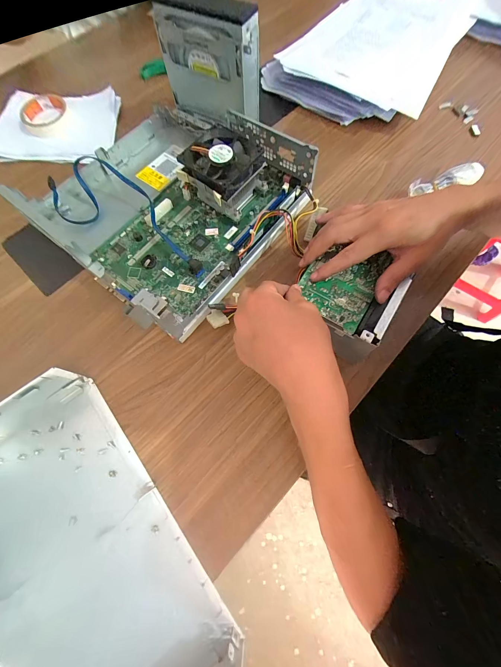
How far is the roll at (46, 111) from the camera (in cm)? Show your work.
Edge pixels: (20, 111), (65, 111)
Actual size ≈ 8.3 cm
Apparent size = 65 − 20 = 45 px
Focal length ≈ 270 px
Depth = focal length × actual size ÷ apparent size = 270 × 8.3 ÷ 45 = 49.8 cm
